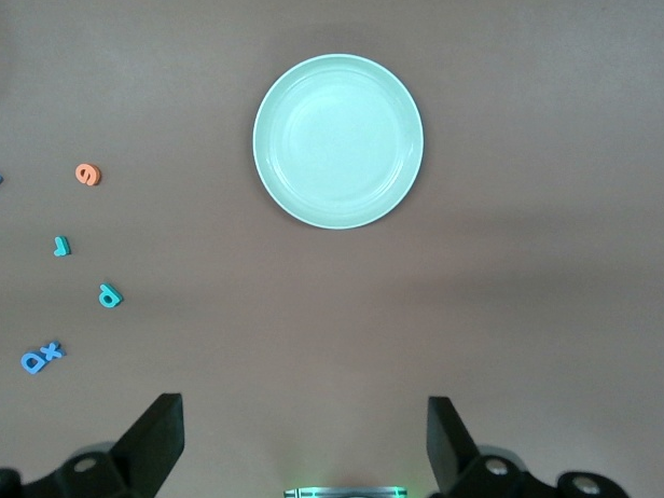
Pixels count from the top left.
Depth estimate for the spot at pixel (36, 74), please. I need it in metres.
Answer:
~0.495m
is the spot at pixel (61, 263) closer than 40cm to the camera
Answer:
No
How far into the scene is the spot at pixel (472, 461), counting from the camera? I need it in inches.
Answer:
~4.3in
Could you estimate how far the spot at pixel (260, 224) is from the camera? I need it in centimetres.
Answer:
~53.8cm
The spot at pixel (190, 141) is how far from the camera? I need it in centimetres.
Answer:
~51.1cm
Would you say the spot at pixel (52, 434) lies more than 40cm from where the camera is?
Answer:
Yes
